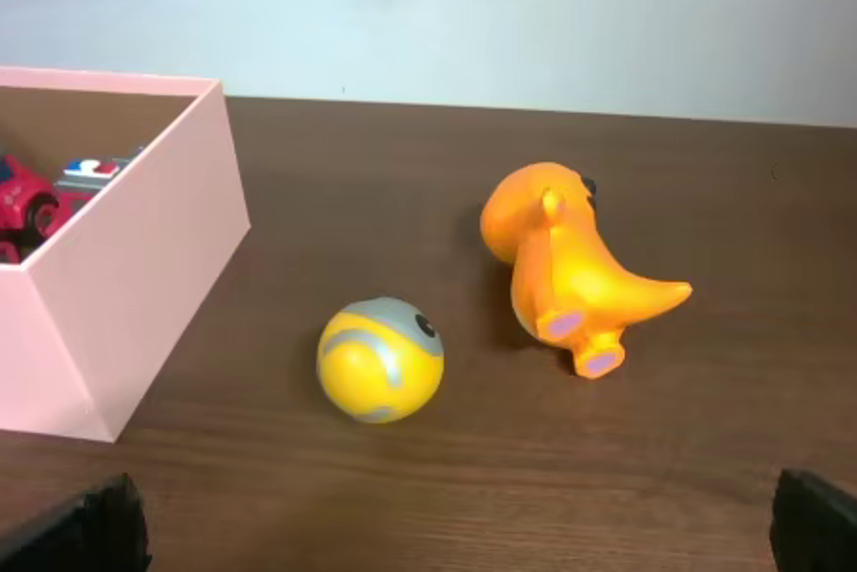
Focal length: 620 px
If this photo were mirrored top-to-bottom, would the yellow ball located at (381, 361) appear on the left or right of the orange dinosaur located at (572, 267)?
left

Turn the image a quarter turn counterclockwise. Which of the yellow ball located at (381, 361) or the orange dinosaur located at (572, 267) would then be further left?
the orange dinosaur

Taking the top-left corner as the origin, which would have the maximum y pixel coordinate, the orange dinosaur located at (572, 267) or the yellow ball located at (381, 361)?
the yellow ball

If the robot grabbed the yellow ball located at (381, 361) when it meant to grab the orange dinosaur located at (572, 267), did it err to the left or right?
left

